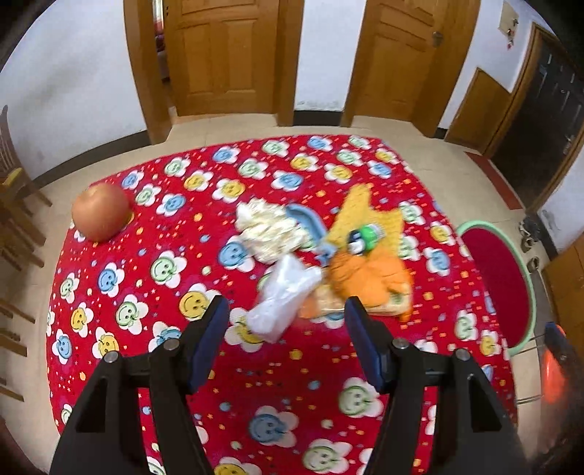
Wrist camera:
<question>Tell me how wide the white wrapper @ (270,235) is.
1: 0.028 m 2: 0.041 m</question>
<answer>2: 0.041 m</answer>
<question>how far between the white wrapper @ (270,235) and the red cloth @ (291,384)
1: 0.066 m 2: 0.120 m 3: 0.218 m</question>
<answer>2: 0.120 m</answer>
